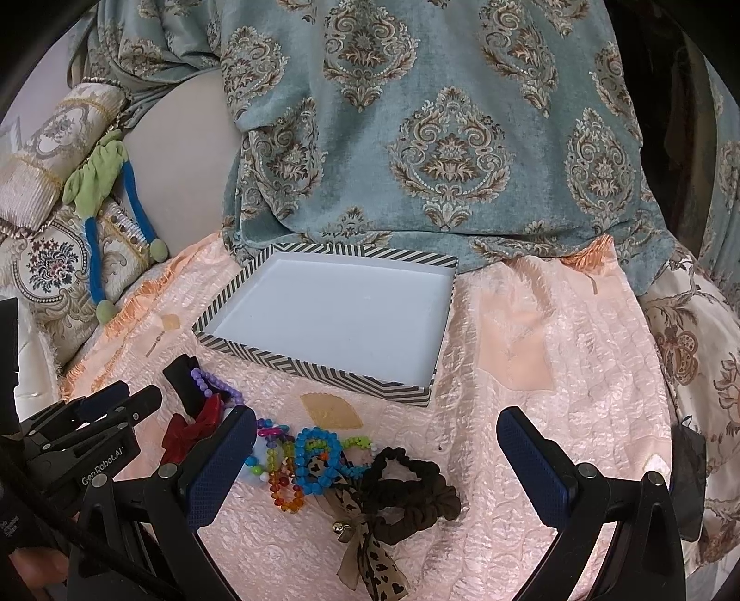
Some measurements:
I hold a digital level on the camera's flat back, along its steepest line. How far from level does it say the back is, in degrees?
51 degrees
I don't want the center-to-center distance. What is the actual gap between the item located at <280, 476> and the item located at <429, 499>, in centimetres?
5.3 centimetres
